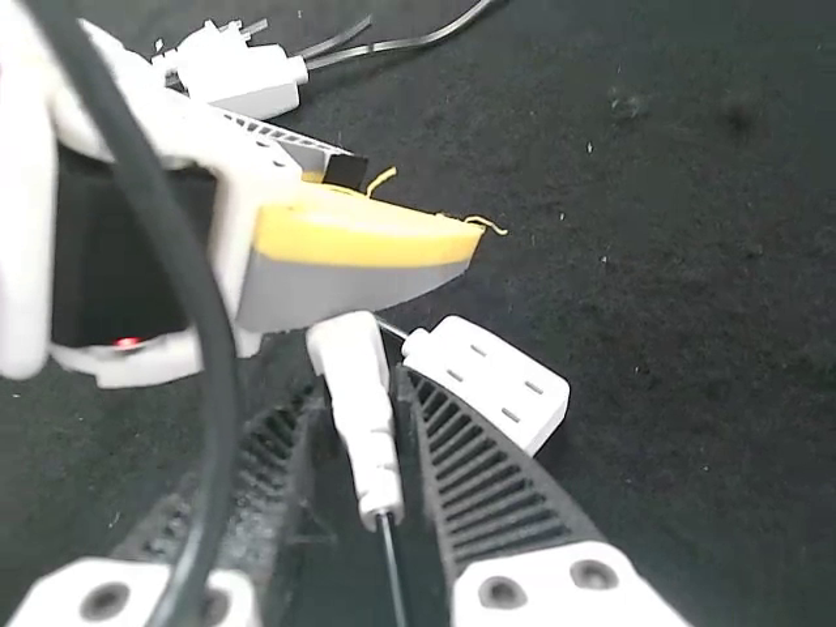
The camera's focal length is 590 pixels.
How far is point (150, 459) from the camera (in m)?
0.20
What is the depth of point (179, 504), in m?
0.09
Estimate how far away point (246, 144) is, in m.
0.10
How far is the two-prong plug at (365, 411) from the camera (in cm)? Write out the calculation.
Actual span ≈ 4.1 cm
Opposite edges: (336, 318), (400, 519)
Span in the image = √((400 - 336)² + (519 - 318)²) = 211 px
Depth = focal length × actual span / span in the image = 590 × 4.1 / 211 = 11.5 cm
